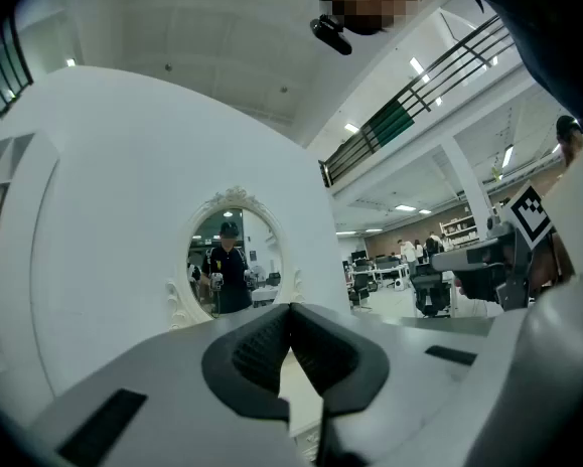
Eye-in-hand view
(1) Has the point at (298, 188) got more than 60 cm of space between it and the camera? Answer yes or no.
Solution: yes
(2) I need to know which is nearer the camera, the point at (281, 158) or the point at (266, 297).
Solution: the point at (266, 297)
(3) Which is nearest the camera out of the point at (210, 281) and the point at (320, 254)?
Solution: the point at (210, 281)
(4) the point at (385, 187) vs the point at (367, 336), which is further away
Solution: the point at (385, 187)
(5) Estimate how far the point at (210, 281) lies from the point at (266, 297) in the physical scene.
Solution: 28.7 cm
